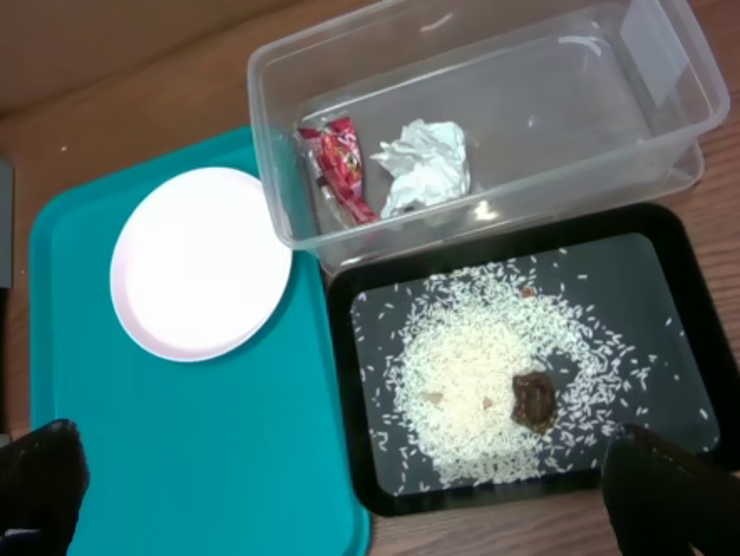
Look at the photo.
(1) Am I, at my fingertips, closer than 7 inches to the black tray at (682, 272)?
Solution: No.
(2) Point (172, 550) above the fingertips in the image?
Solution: No.
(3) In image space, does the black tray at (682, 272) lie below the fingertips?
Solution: No.
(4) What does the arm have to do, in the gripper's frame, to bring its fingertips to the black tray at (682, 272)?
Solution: Right 9.7 inches, down 4.1 inches, forward 11.1 inches.
